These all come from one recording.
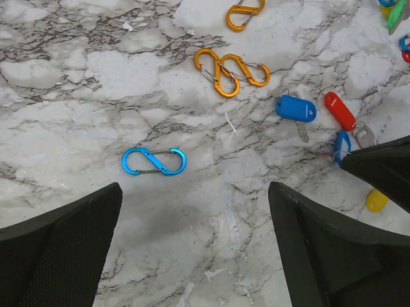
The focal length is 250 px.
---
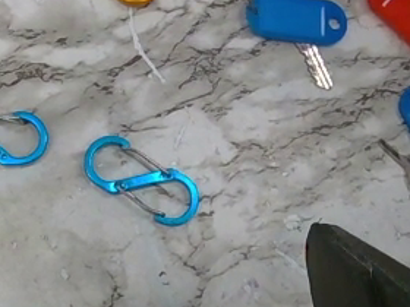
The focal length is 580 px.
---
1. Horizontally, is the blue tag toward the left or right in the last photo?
right
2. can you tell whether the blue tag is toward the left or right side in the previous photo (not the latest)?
right
